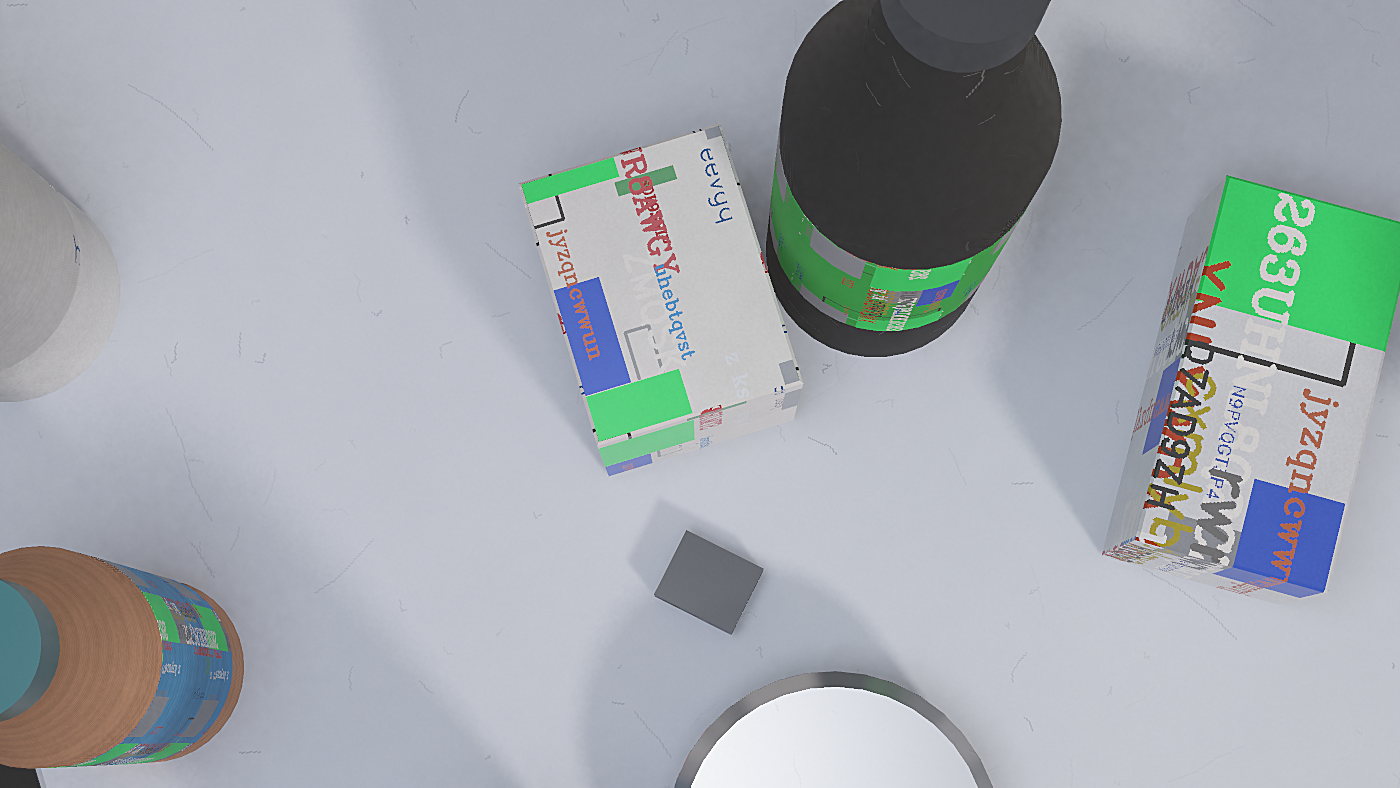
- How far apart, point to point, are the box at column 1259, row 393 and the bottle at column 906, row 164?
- The box at column 1259, row 393 and the bottle at column 906, row 164 sit about 0.156 meters from each other.
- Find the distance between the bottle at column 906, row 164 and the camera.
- The photo places the bottle at column 906, row 164 at a depth of 0.442 meters.
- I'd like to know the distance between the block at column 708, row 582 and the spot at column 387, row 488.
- The estimated distance from the spot at column 387, row 488 to the block at column 708, row 582 is 0.092 meters.
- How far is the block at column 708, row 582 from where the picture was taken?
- The distance from the camera to the block at column 708, row 582 is 0.585 meters.
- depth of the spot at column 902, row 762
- Looking through the camera, the spot at column 902, row 762 is about 0.553 meters away.
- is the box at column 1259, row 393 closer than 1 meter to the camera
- Yes.
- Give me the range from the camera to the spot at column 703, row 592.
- The spot at column 703, row 592 appears at a camera distance of 0.584 meters.
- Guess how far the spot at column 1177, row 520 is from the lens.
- The z-distance from the camera to the spot at column 1177, row 520 is 0.548 meters.
